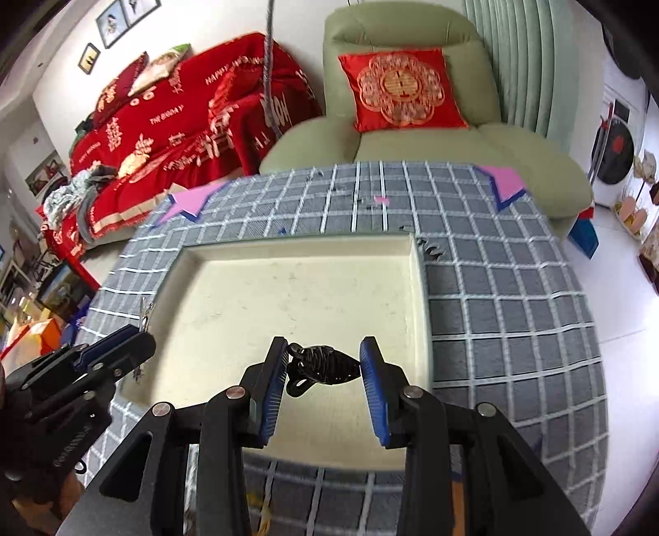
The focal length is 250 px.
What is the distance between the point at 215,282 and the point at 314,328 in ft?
0.476

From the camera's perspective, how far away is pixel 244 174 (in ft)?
2.750

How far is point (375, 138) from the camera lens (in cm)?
71.2

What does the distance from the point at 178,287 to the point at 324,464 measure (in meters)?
0.268

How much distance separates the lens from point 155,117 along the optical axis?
3.729ft

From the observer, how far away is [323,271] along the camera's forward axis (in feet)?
0.888

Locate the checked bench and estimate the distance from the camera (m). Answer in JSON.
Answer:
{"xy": [515, 309], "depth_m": 0.201}

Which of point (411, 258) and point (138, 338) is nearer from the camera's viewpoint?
point (138, 338)

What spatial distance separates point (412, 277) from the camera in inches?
9.60

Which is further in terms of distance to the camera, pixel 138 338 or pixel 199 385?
pixel 199 385

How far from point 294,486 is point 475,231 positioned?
330 millimetres

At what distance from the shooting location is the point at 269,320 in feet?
0.806

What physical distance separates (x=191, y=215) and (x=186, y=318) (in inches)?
9.27

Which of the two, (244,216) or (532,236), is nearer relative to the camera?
(532,236)

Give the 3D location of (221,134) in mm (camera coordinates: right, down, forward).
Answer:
(-341, -496, 702)

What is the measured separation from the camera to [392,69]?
0.640 metres

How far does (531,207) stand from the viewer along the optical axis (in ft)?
0.884

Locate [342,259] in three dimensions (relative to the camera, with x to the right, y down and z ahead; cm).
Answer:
(2.1, -2.4, 27.5)
